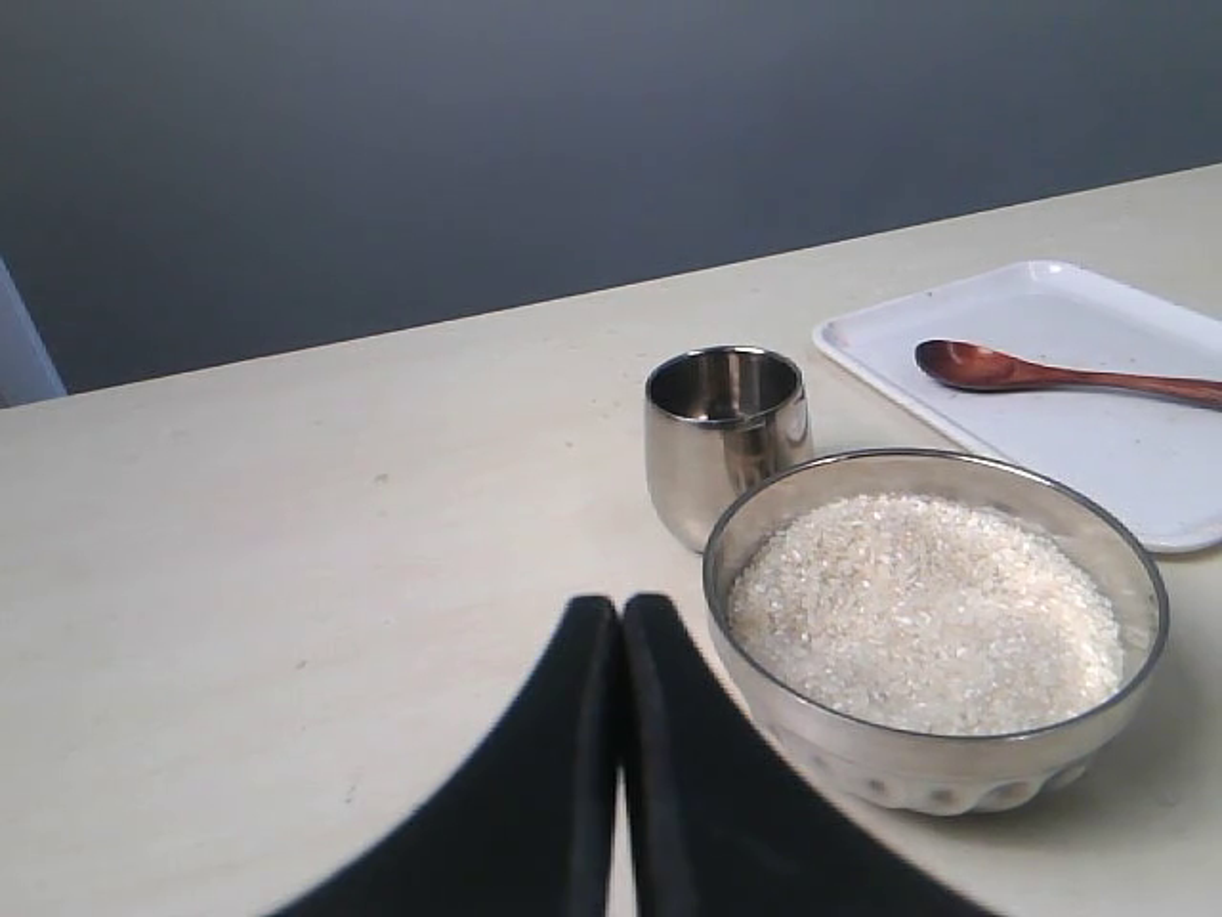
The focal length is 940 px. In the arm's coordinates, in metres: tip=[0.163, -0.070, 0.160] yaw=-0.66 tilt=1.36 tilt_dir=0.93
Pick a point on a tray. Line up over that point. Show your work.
Tray: at (1142, 457)
Going straight down, the gripper lands: below the picture
Gap right in the picture ≈ 0.247 m
Gap up in the picture ≈ 0.300 m
Picture right, in the arm's axes = (cos(yaw), sin(yaw)) = (cos(-0.66), sin(-0.66)) = (0.790, -0.613)
Picture up, in the arm's axes = (-sin(yaw), cos(yaw)) = (0.613, 0.790)
Move = gap right × picture right + gap up × picture up = 0.247 × (0.790, -0.613) + 0.300 × (0.613, 0.790) = (0.379, 0.086) m
Goal = tip + move = (0.163, -0.070) + (0.379, 0.086) = (0.542, 0.016) m
Distance to move = √(0.379² + 0.086²) = 0.389 m
Already lined up (within 0.02 m)? 0.389 ≥ 0.02, so no
